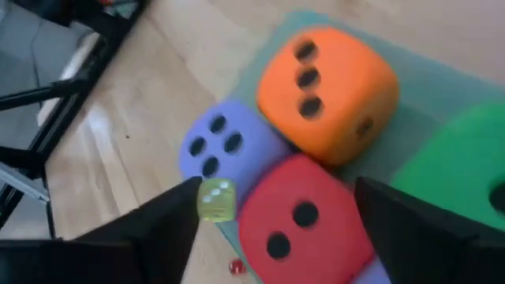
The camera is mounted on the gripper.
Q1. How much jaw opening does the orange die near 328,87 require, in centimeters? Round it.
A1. I'd estimate 10 centimeters.

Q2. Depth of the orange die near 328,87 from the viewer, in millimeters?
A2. 162 millimeters.

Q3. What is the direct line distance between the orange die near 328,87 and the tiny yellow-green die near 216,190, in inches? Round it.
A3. Somewhere around 4 inches.

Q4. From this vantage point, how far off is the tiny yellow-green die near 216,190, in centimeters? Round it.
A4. Roughly 10 centimeters from the viewpoint.

